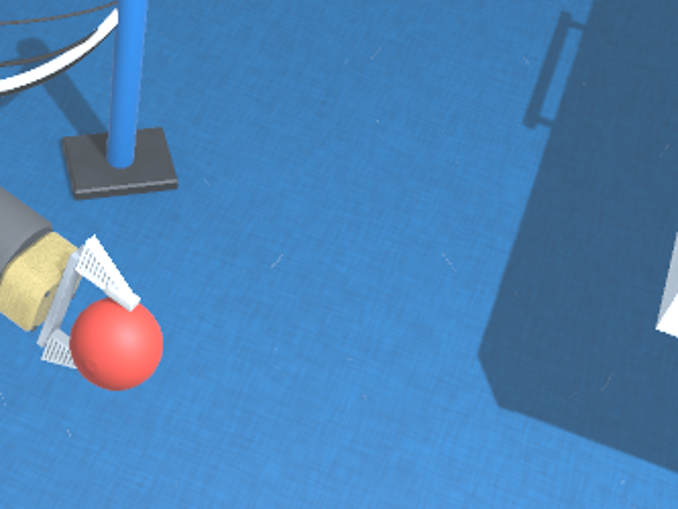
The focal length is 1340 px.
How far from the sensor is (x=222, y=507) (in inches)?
44.73

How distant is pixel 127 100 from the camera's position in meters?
1.26

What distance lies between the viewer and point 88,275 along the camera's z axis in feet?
2.76

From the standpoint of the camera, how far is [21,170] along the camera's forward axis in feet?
4.36

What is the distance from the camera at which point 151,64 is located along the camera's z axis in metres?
1.45
